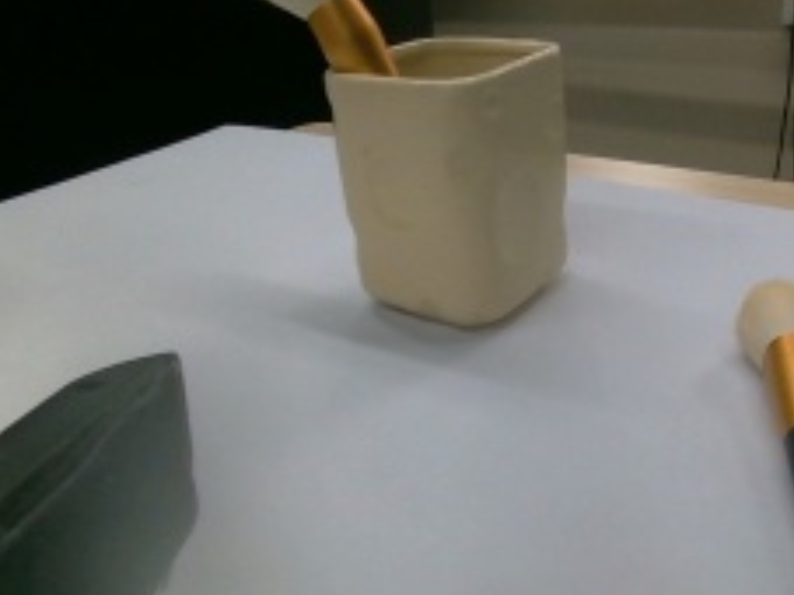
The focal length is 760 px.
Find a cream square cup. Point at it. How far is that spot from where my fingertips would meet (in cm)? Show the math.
Where the fingertips would meet: at (548, 372), depth ≈ 11.2 cm
Cream square cup: at (449, 131), depth ≈ 28.5 cm
Forward = object depth − fingertip depth = 28.5 − 11.2 = 17.3 cm
Right of the fingertips ≈ -2.3 cm
Down from the fingertips ≈ -8.0 cm
Straight-line distance = √(forward² + right² + down²) = √(17.3² + (-2.3)² + (-8.0)²) = 19.2 cm
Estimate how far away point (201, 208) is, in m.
0.502
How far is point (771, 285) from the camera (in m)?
0.290
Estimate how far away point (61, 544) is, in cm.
6.0
